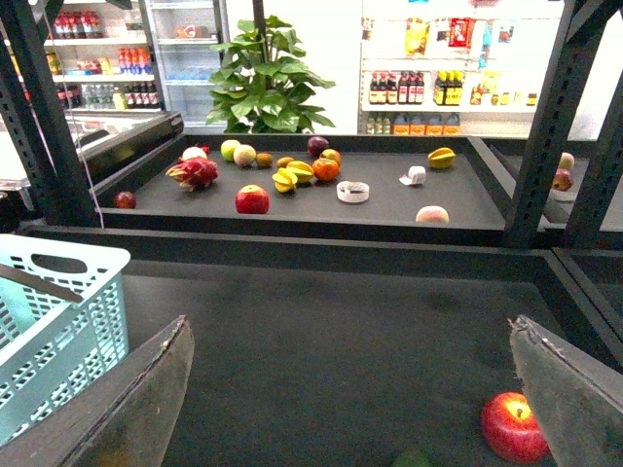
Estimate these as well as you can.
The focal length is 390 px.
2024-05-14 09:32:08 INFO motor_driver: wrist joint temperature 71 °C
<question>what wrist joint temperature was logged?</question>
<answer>71 °C</answer>
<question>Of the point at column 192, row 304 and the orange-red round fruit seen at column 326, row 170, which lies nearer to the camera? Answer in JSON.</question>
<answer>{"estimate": "point at column 192, row 304"}</answer>
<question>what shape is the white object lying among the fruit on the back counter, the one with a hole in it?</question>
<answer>a ring</answer>
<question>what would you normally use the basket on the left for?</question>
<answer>it's normally used for carrying items while shopping.</answer>
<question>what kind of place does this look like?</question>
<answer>it looks like a shop, with fruit laid out on dark display counters and drinks on shelves behind.</answer>
